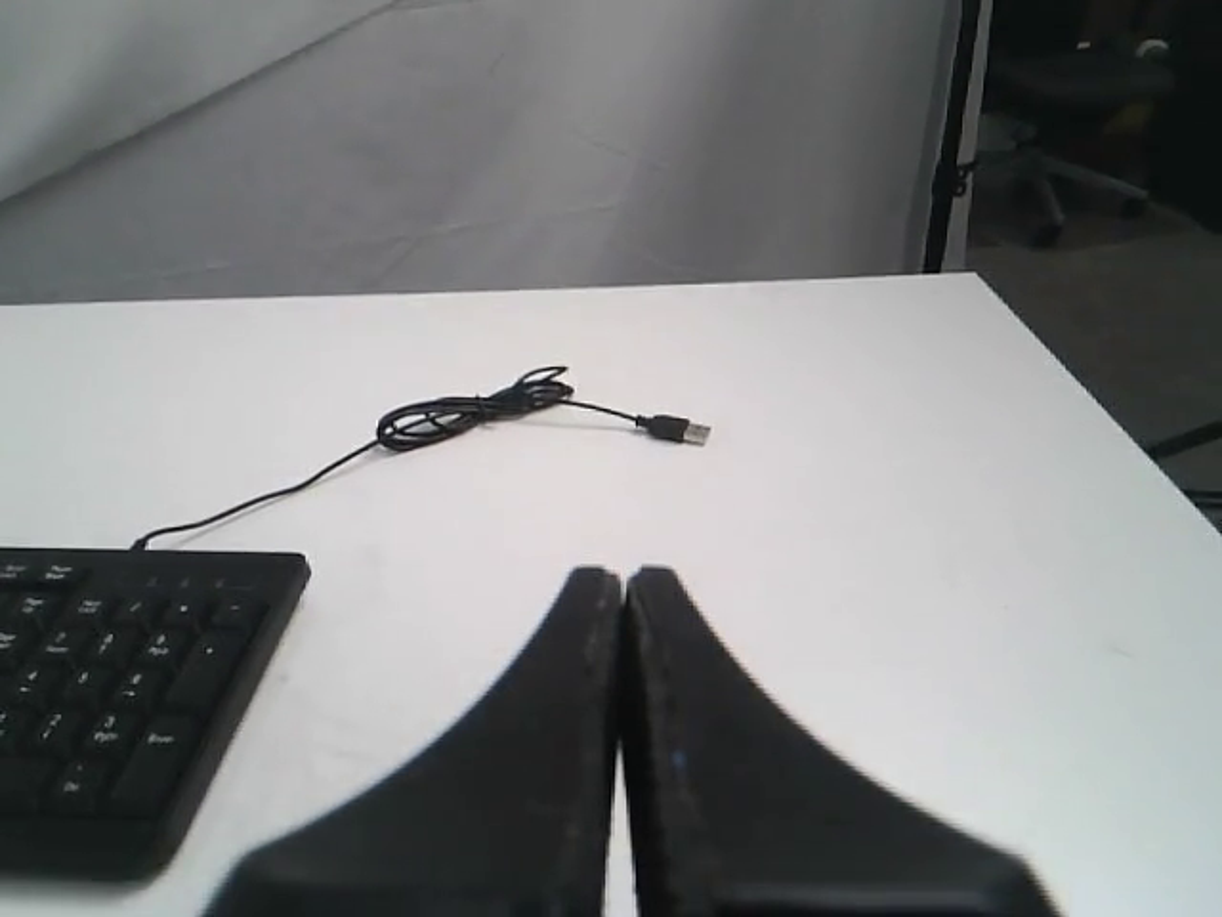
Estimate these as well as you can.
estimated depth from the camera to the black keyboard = 34 cm
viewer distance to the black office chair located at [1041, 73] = 274 cm
